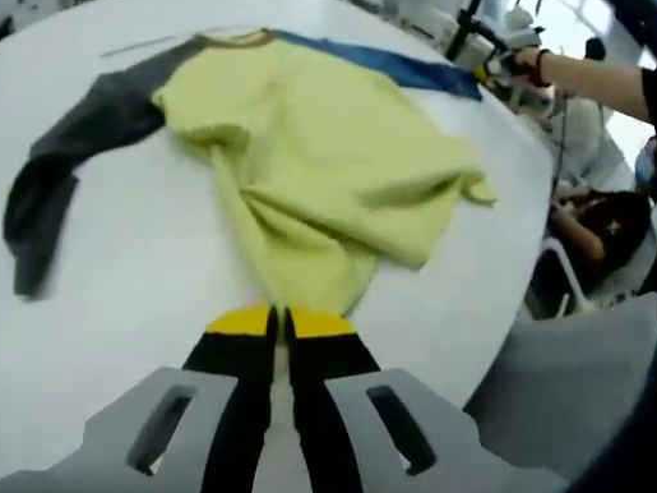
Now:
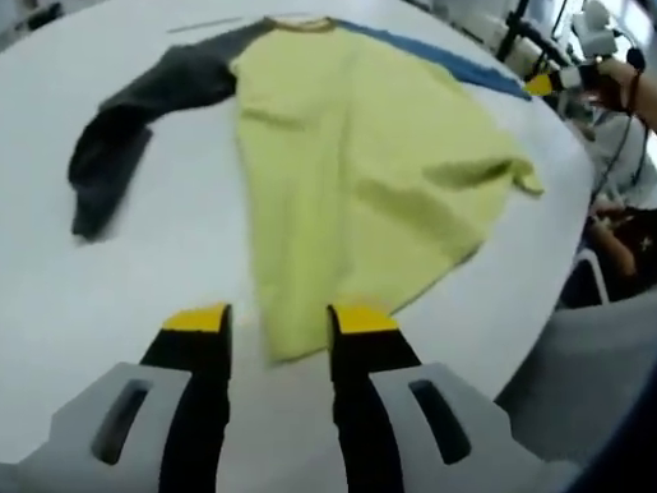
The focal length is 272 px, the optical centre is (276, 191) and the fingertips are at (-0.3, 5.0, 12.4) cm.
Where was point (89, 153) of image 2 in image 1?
[22, 207]
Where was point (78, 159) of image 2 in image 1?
[11, 214]
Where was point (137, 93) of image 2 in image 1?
[60, 138]
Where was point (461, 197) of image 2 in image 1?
[406, 215]
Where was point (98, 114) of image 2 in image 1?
[28, 162]
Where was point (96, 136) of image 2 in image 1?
[28, 186]
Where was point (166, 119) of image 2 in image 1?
[92, 162]
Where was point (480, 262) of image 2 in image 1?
[430, 280]
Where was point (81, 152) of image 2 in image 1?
[13, 207]
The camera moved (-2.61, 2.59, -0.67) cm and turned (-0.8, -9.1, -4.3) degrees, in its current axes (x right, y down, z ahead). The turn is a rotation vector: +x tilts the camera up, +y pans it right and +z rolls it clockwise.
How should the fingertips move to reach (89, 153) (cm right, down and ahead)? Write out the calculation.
Same point in image 1: (22, 207)
Lens distortion: too large to triangulate
Depth by eye ≈ 18.0 cm
Right of the camera ≈ -15.0 cm
Down from the camera ≈ -3.0 cm
Offset = (right, down, depth) − fingertips = (-15.0, -3.0, 18.0) − (-0.3, 5.0, 12.4) = (-14.7, -8.0, 5.6) cm
Is that point where the fingertips would close? no
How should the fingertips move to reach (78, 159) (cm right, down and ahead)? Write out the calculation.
Same point in image 1: (11, 214)
Lens distortion: too large to triangulate
Depth by eye ≈ 17.1 cm
Right of the camera ≈ -15.5 cm
Down from the camera ≈ -2.5 cm
Offset = (right, down, depth) − fingertips = (-15.5, -2.5, 17.1) − (-0.3, 5.0, 12.4) = (-15.2, -7.5, 4.7) cm
Is that point where the fingertips would close? no
